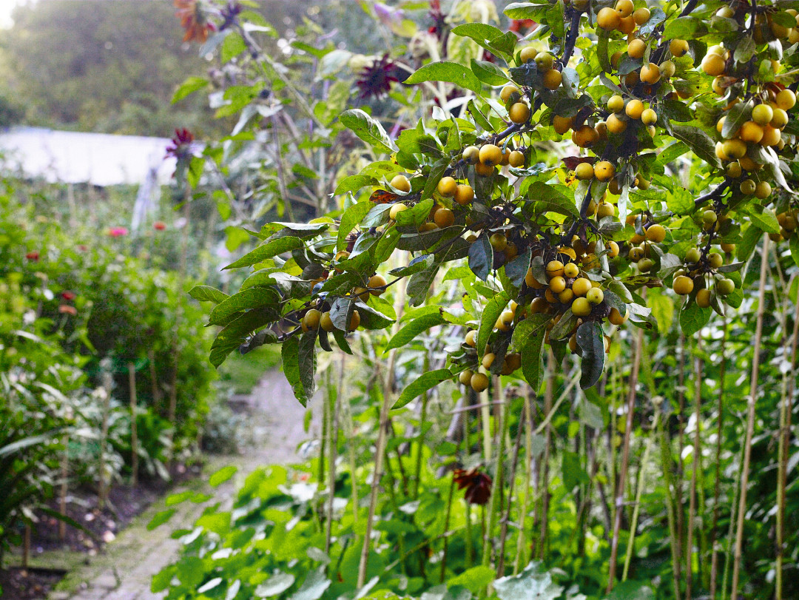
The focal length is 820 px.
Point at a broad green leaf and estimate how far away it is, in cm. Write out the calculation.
Location: (268, 251)
Endpoints: (223, 268), (299, 239)
Apparent size = sqrt((299 - 223)^2 + (268 - 239)^2) = 81 px
True size: about 7.6 cm
Depth = focal length * true size / apparent size = 820 * 7.6 / 81 = 76.9 cm
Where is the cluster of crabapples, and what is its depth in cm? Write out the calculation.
Location: (545, 302)
Endpoints: (459, 379), (617, 252)
Apparent size = sqrt((617 - 459)^2 + (379 - 252)^2) = 203 px
True size: about 19.1 cm
Depth = focal length * true size / apparent size = 820 * 19.1 / 203 = 77.2 cm
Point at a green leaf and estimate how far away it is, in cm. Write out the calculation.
Location: (447, 75)
Endpoints: (410, 75), (479, 80)
Apparent size = sqrt((479 - 410)^2 + (80 - 75)^2) = 69 px
True size: about 6.7 cm
Depth = focal length * true size / apparent size = 820 * 6.7 / 69 = 79.6 cm
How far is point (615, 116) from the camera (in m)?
0.742
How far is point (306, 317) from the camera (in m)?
0.770
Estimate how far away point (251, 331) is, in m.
0.773
